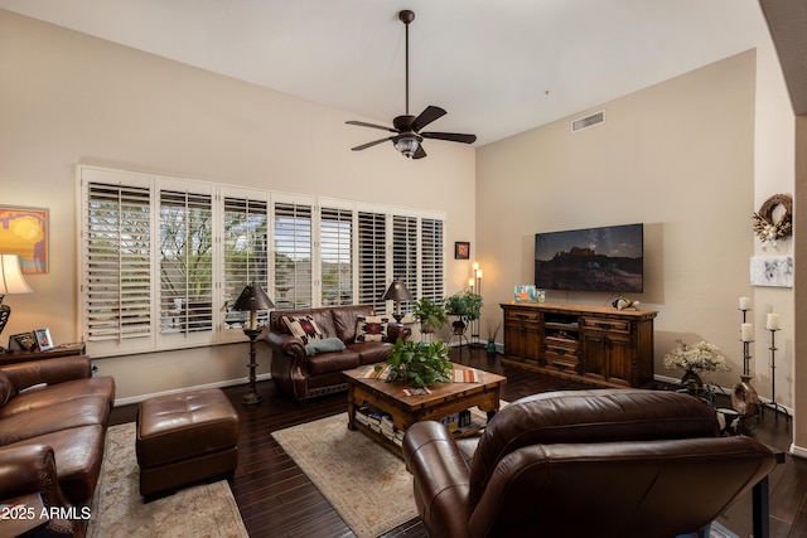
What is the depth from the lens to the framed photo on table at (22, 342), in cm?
321.9
